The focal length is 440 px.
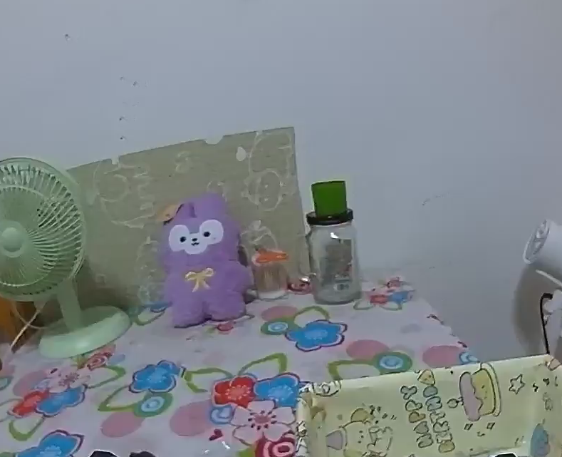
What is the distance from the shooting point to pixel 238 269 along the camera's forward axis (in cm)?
69.7

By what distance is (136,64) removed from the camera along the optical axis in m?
0.727

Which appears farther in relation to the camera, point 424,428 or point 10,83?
point 10,83

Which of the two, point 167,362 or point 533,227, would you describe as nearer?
point 167,362

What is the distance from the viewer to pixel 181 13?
714 millimetres

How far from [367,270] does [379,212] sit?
11.3 cm

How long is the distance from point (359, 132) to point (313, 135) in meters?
0.081

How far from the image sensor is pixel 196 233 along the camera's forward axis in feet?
2.313

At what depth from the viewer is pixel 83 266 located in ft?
2.587

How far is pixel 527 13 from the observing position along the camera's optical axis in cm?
72.9

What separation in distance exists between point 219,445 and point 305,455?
0.500 ft

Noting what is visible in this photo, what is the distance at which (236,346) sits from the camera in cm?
58.1

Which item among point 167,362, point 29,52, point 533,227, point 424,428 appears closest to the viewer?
point 424,428

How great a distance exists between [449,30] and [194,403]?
0.766 metres

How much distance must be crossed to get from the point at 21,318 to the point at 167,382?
451mm

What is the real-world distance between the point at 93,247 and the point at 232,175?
0.963ft

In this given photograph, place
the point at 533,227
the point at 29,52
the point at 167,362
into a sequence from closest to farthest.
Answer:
the point at 167,362, the point at 29,52, the point at 533,227

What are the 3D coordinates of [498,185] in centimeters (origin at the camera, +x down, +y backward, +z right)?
(-10.4, -79.7, 42.4)

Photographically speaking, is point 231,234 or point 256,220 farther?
point 256,220

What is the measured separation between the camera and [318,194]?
66.0 centimetres

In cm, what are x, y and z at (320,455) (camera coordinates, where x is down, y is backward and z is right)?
(14.5, -25.6, 2.5)

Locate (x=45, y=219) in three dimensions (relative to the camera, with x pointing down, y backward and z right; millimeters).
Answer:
(-29, -549, -325)

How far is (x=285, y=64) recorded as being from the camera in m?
0.744
